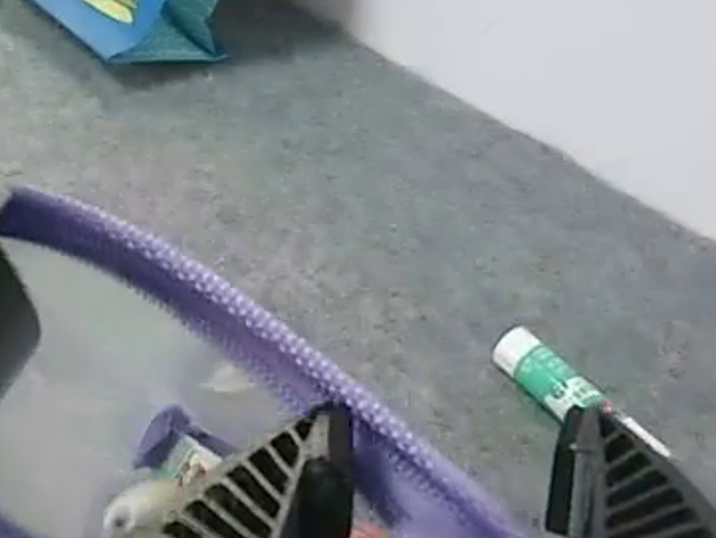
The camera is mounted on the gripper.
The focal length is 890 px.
Input: Which is closest to the camera between the spot at (645, 169) and the spot at (615, 368)?
Output: That would be the spot at (615, 368).
Input: Which is closest to the camera between the spot at (534, 193) and the spot at (433, 42)?
Output: That would be the spot at (534, 193).
Input: How far are the spot at (397, 191) and the spot at (645, 169) from each other?
Output: Somewhere around 5.4in.
Input: Is the spot at (526, 26) more distant from the camera than 9in?
Output: Yes
